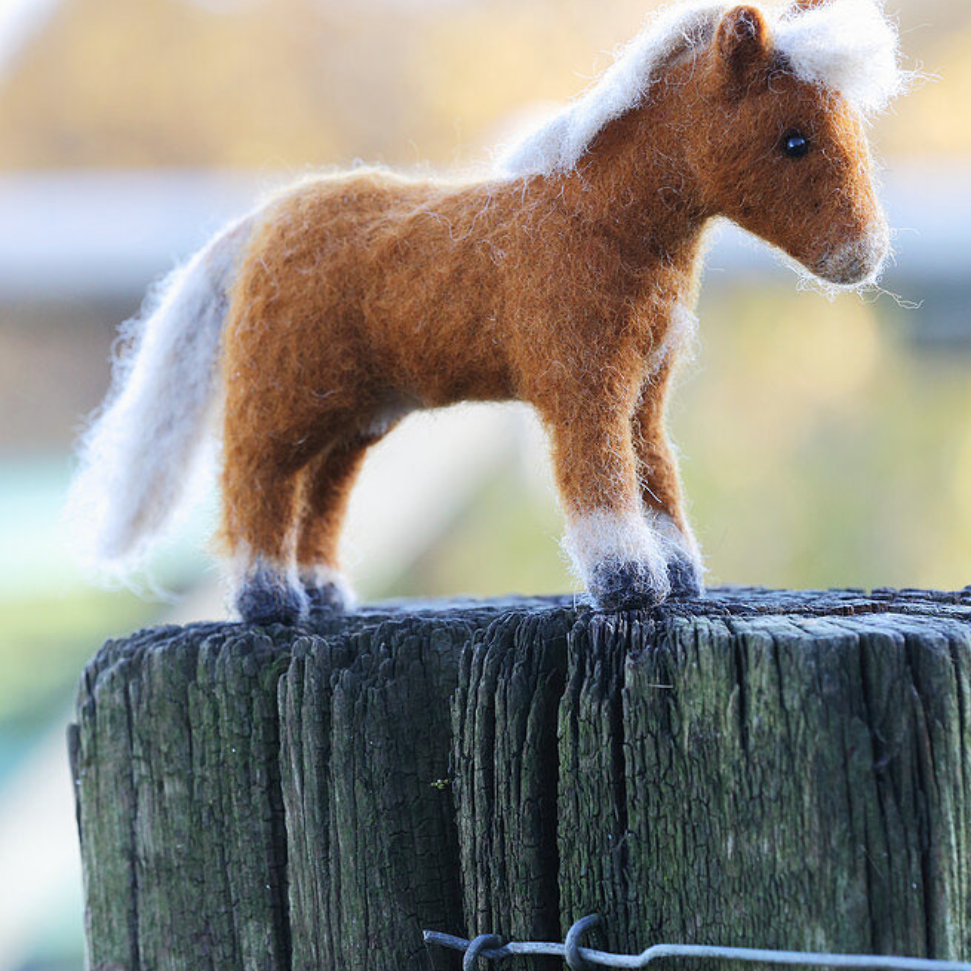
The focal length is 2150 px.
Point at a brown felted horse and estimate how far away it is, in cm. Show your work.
Pixel: (500, 300)
Edges: (95, 528), (897, 85)
Apparent size = √((897 - 95)² + (528 - 85)²) = 916 px
Real size ≈ 15.0 cm
Depth = focal length × real size / apparent size = 2150 × 15.0 / 916 = 35.2 cm
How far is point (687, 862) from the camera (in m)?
0.296
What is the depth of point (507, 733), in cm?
31.0
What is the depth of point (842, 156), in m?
0.340
